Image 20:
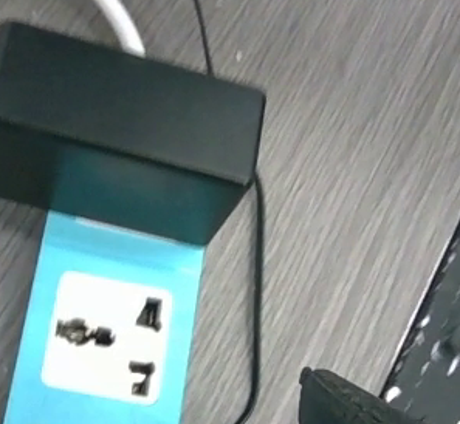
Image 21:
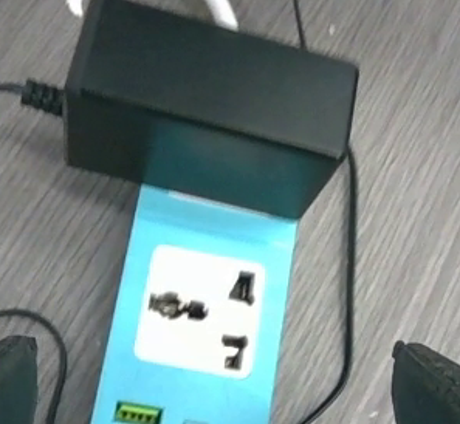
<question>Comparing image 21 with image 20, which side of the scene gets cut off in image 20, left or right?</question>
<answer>left</answer>
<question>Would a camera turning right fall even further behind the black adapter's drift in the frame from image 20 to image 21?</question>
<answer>no</answer>
